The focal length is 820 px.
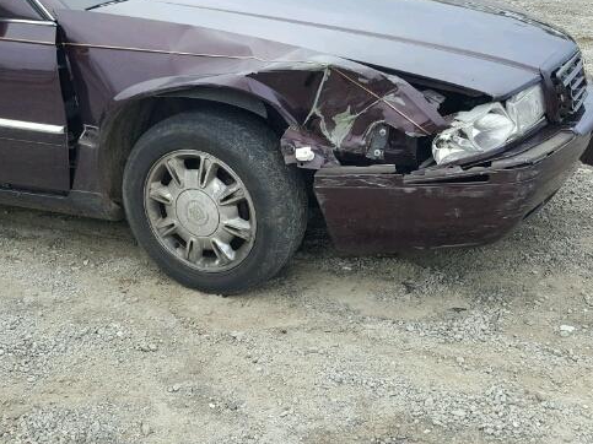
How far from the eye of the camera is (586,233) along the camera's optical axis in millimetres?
3774

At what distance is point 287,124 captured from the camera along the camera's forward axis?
302 cm

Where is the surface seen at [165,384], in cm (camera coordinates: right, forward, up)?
(-45, 279, -55)

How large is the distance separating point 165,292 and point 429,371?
1.15m

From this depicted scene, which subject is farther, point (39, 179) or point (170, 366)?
point (39, 179)

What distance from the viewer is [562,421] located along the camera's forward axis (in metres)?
2.57

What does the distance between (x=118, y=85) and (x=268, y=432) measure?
1462mm

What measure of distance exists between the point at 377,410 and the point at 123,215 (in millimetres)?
1481

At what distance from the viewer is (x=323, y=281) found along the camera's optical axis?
3.43 meters

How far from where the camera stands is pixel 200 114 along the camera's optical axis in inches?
123

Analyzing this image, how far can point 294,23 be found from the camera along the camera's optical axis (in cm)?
320

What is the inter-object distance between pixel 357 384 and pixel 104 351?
928mm

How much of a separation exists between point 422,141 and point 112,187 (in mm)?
1309

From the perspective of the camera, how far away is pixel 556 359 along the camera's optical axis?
288 cm

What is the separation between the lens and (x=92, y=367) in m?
2.89

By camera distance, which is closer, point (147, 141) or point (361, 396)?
point (361, 396)

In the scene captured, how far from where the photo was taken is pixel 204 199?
318cm

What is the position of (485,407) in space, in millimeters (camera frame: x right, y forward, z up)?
(596, 2636, -587)

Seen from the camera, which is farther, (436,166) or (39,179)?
(39,179)

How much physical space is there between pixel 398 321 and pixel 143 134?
1.26 meters

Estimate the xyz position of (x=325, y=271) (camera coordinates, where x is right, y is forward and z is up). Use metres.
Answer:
(0.12, 3.51, -0.21)
